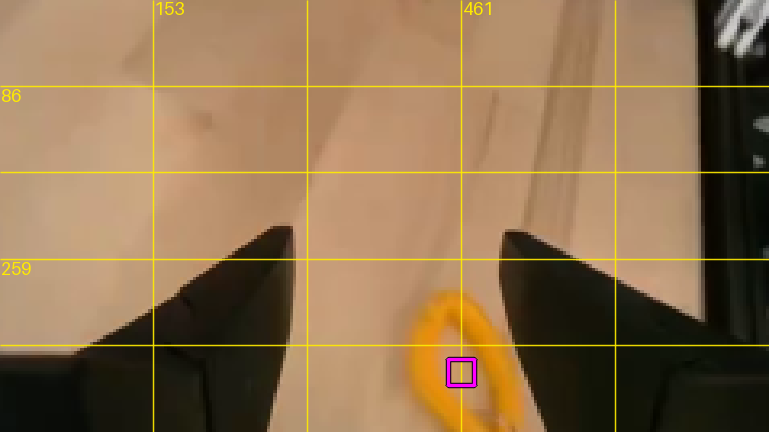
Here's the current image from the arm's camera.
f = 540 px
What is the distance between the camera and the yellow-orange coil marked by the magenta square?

About 19.8 centimetres.

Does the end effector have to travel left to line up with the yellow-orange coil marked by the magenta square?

no

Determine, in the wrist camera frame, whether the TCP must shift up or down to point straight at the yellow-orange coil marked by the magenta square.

Down from the camera's view.

